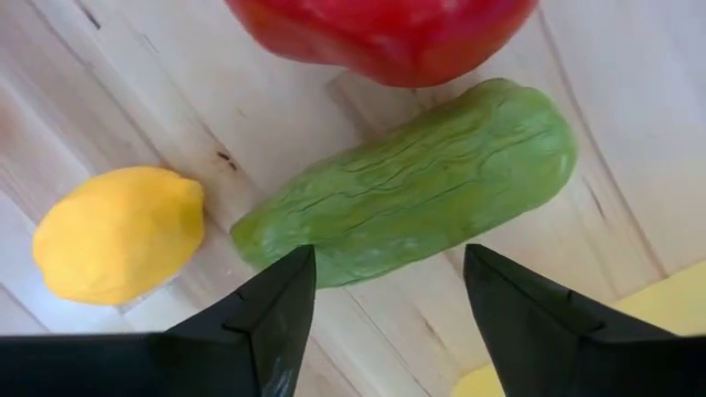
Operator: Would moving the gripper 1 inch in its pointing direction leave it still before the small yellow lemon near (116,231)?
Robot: no
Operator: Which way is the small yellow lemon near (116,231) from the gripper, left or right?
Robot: left
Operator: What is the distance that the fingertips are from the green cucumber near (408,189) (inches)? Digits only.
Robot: 0.9
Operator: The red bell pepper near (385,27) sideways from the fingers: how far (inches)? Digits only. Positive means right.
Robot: -0.2
